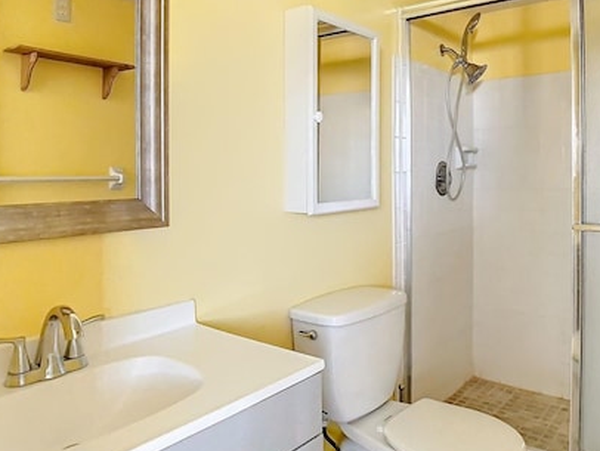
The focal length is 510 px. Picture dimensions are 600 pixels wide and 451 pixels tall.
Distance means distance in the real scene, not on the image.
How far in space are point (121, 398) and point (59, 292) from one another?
0.91 ft

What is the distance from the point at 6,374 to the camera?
1152 mm

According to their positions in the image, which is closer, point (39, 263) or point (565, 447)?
point (39, 263)

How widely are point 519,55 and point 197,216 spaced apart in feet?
6.86

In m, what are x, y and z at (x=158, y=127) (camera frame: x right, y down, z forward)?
(-0.35, -0.25, 1.32)

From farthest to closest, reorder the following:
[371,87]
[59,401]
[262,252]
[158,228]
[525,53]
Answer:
[525,53], [371,87], [262,252], [158,228], [59,401]

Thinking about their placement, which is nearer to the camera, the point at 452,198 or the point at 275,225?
the point at 275,225

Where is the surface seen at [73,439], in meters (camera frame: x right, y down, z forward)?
(-0.46, 0.44, 1.14)

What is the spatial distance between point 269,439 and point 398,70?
5.55 feet

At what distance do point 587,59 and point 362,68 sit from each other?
0.84 m

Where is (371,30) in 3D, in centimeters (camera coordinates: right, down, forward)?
(29, -80, 200)

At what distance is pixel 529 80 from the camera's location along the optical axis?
8.54ft

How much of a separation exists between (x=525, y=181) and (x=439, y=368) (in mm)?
1109

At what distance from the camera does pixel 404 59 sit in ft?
7.32

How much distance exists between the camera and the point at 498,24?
2.71m

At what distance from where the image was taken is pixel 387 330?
70.3 inches

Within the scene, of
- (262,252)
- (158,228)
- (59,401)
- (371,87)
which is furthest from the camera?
(371,87)

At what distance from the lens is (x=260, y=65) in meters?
1.62

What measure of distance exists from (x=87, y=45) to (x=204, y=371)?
0.80 m

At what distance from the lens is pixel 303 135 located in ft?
5.56

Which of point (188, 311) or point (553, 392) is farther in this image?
point (553, 392)

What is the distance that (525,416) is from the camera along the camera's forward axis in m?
2.46

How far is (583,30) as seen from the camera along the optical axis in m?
1.70
